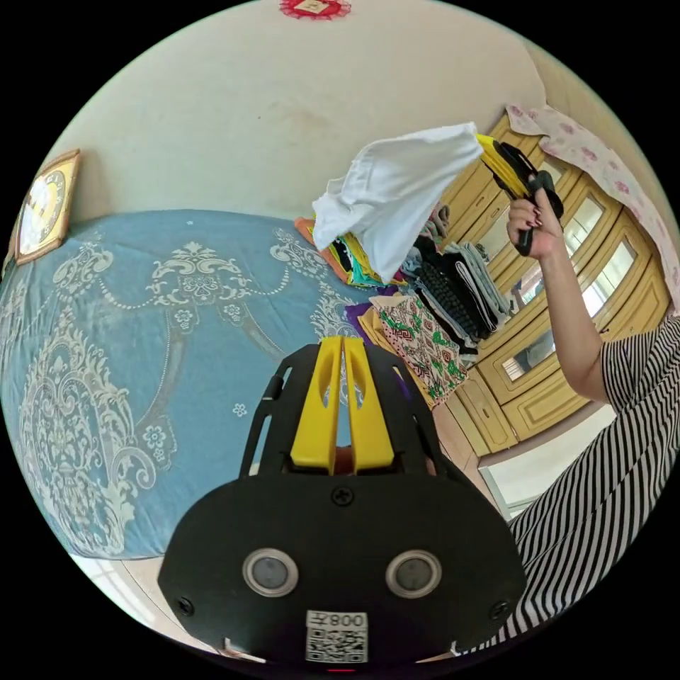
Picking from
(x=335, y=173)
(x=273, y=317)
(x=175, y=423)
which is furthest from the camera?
(x=335, y=173)

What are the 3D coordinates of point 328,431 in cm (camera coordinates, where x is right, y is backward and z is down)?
(-0.6, -7.0, 3.2)

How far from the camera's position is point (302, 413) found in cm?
7.5

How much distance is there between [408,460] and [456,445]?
2.125 metres

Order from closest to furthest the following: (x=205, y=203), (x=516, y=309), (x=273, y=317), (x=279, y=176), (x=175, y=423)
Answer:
(x=175, y=423)
(x=273, y=317)
(x=205, y=203)
(x=279, y=176)
(x=516, y=309)

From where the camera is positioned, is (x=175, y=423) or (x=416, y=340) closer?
(x=175, y=423)

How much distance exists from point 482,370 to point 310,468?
1864 mm

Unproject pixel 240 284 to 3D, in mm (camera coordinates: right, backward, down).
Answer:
(-306, -529, -186)

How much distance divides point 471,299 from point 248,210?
1.201 metres

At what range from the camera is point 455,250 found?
2.795ft

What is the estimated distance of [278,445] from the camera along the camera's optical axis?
0.209 ft

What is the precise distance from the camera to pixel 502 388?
1365 mm

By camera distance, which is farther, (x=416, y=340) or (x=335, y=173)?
(x=335, y=173)

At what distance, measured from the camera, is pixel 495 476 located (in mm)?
1442

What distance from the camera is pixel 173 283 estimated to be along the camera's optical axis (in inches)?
15.92

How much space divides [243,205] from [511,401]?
2367 mm

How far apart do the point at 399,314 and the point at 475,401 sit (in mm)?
1469

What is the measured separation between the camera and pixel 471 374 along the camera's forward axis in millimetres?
1535

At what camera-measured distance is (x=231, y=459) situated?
0.283m

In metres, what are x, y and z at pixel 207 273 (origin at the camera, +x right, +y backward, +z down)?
(-0.402, -0.486, -0.219)

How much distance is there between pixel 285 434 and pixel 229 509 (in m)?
0.033

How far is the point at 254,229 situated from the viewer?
0.741 meters
